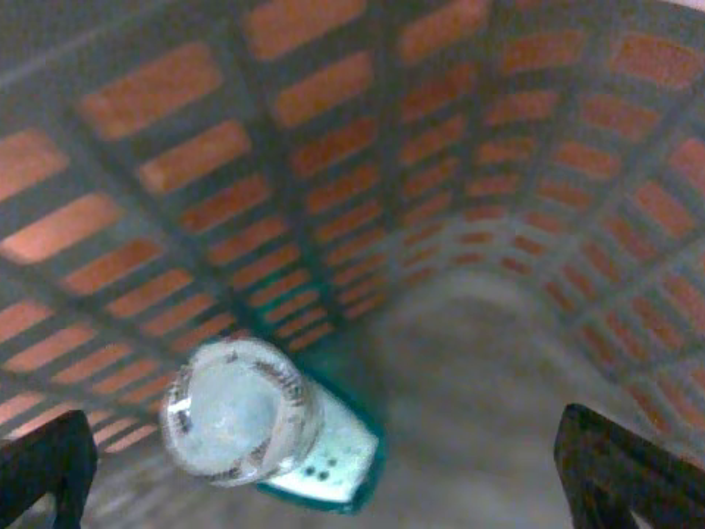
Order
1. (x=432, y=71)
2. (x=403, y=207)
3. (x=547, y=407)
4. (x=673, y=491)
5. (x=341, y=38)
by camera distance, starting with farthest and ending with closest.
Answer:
(x=547, y=407) > (x=403, y=207) > (x=432, y=71) > (x=341, y=38) > (x=673, y=491)

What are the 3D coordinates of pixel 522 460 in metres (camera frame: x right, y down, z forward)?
(0.087, 0.101, 0.249)

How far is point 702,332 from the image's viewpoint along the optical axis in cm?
18.2

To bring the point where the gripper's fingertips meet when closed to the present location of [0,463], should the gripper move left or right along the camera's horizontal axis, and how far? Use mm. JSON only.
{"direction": "left", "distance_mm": 47}

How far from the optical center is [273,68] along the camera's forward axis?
0.107 metres

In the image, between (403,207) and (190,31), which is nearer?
(190,31)

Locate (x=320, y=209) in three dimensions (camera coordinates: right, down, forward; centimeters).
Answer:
(-1.1, -1.9, 16.4)

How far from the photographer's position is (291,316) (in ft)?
0.738

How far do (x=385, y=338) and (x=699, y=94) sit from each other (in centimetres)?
18.2

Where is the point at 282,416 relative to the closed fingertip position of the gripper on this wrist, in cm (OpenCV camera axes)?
(-1.0, -0.1, 0.8)

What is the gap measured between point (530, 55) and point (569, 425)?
0.110 meters

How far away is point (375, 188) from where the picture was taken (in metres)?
0.171

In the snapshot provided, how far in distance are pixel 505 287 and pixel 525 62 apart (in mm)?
149

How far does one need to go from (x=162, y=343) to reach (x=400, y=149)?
11.4cm

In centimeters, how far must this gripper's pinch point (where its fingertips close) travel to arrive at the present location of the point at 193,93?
7.7

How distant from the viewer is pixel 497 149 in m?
0.184

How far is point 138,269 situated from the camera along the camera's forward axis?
13.8 centimetres

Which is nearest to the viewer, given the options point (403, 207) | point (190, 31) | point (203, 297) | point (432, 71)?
point (190, 31)

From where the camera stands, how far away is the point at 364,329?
0.901ft

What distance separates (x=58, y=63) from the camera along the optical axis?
82 mm

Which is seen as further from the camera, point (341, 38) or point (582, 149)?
point (582, 149)

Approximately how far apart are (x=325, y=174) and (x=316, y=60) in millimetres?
42

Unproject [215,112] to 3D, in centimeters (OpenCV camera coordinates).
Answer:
(-3.2, -3.5, 10.8)

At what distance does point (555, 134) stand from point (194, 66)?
135mm

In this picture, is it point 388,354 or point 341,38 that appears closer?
point 341,38

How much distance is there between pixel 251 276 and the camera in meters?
0.175

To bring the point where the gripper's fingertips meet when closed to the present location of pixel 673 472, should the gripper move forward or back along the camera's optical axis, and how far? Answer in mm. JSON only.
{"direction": "back", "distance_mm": 27}
